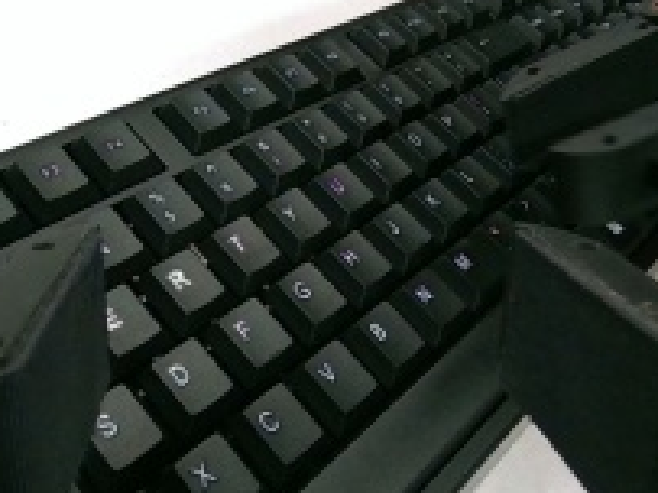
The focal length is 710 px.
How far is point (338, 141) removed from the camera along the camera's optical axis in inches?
8.09

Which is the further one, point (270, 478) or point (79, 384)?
point (270, 478)

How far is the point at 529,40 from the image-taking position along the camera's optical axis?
28.7 centimetres

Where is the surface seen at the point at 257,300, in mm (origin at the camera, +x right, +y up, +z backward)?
(-17, -13, -169)

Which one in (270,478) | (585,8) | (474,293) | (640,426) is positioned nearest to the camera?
(640,426)

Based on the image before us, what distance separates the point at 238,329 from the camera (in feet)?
0.516

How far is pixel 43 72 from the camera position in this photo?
0.211m

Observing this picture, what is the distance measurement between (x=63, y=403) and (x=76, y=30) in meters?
0.183

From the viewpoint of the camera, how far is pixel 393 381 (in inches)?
6.60

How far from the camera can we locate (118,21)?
0.783ft

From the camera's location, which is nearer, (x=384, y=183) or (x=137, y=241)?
(x=137, y=241)

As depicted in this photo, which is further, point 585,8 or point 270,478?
point 585,8

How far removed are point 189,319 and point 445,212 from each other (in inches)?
3.36

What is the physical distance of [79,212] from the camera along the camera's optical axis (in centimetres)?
16.1

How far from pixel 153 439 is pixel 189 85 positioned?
0.107 meters

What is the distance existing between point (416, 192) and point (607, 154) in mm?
60

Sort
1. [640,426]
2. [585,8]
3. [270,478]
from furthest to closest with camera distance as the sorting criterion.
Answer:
1. [585,8]
2. [270,478]
3. [640,426]

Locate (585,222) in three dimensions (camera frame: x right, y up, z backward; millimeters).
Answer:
(58, 6, -168)

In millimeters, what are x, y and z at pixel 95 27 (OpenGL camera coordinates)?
(-80, 75, -232)

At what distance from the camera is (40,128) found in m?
0.198

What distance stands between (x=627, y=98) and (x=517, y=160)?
0.030 meters

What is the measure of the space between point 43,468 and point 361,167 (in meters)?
0.145

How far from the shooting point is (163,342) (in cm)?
15.2
